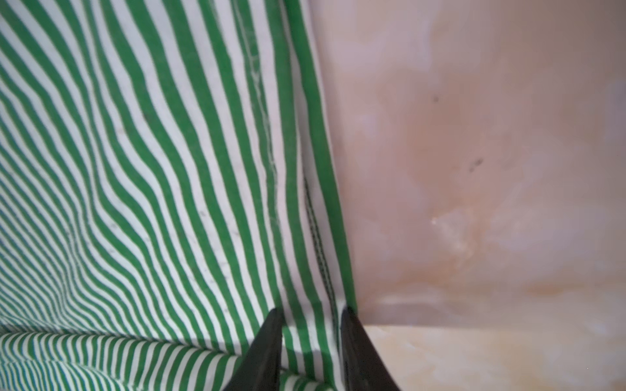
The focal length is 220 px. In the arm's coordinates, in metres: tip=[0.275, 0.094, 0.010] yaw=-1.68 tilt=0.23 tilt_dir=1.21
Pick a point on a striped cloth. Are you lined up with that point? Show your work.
Striped cloth: pixel (172, 224)
Going straight down, the gripper lands at: (309, 319)
Gap right in the picture ≈ -0.059 m
Gap up in the picture ≈ 0.036 m
Picture right, in the arm's axes = (cos(yaw), sin(yaw)) = (cos(-1.68), sin(-1.68)) = (-0.109, -0.994)
Picture up, in the arm's axes = (-sin(yaw), cos(yaw)) = (0.994, -0.109)
Move = gap right × picture right + gap up × picture up = -0.059 × (-0.109, -0.994) + 0.036 × (0.994, -0.109) = (0.042, 0.055) m
Goal = tip + move = (0.275, 0.094) + (0.042, 0.055) = (0.317, 0.149) m
Length of the move = √(0.042² + 0.055²) = 0.069 m
Lined up (within 0.02 m)? 0.069 ≥ 0.02, so no
